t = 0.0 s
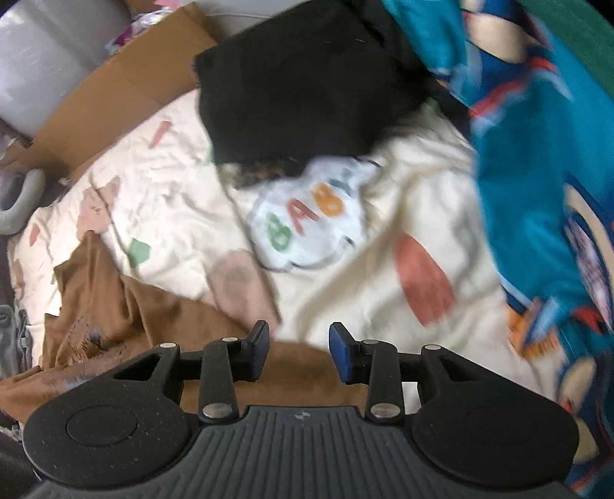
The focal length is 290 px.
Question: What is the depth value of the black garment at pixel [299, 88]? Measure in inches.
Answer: About 11.6 in.

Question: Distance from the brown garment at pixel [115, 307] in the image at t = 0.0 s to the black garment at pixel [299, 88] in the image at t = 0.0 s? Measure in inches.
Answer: About 15.8 in.

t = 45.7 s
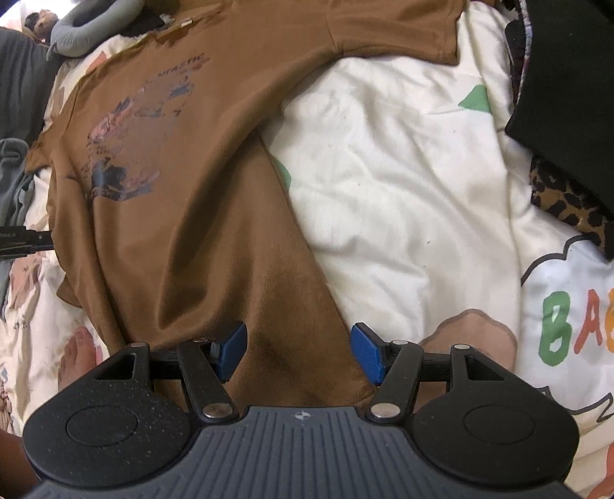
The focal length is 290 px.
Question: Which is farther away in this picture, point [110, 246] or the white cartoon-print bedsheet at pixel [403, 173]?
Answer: That would be point [110, 246].

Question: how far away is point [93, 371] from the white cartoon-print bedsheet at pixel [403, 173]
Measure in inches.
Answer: The distance is about 7.7 in.

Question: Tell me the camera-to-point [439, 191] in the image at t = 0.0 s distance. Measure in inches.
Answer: Its depth is about 10.6 in.

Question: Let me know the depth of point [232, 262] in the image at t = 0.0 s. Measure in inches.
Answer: The camera is 13.4 in from point [232, 262] in the image at t = 0.0 s.

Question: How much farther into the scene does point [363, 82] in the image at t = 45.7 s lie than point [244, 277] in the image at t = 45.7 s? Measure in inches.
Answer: Point [363, 82] in the image at t = 45.7 s is 1.3 in farther back.

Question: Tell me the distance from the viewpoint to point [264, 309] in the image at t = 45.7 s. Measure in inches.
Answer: The depth is 7.2 in.

